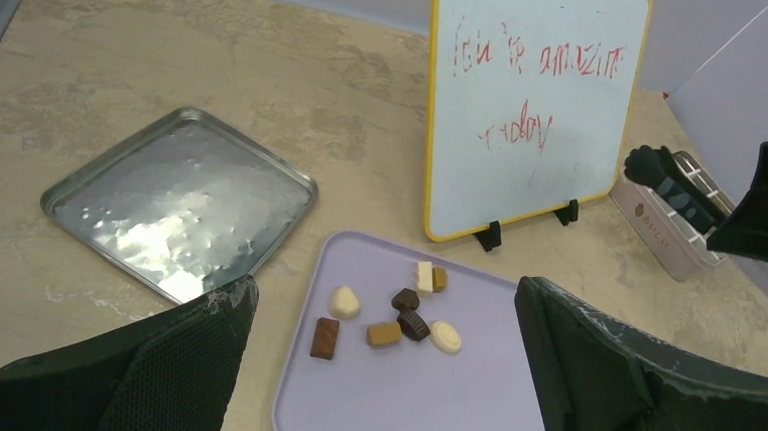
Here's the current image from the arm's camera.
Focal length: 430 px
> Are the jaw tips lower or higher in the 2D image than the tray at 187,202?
Lower.
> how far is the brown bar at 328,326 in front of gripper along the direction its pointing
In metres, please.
Approx. 0.111m.
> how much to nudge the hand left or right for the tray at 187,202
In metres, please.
Left 0.222m.
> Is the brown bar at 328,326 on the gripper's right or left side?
Left.
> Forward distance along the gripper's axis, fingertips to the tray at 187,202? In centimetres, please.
Approx. 21.6cm.
